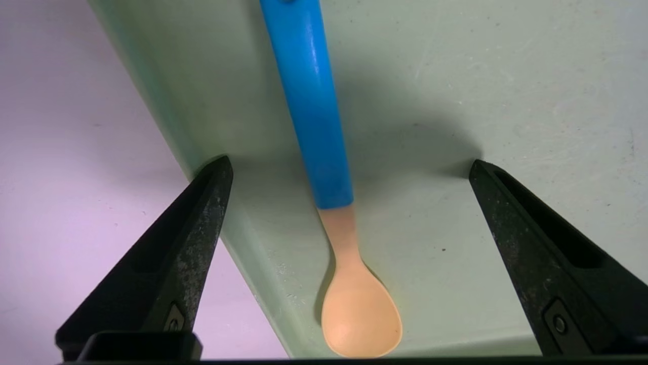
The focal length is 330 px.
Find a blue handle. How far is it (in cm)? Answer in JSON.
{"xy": [293, 16], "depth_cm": 9.2}
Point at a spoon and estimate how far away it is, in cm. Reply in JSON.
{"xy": [361, 318], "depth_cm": 17.1}
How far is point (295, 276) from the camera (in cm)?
16.0
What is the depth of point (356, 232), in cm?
14.2
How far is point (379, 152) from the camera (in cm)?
12.6
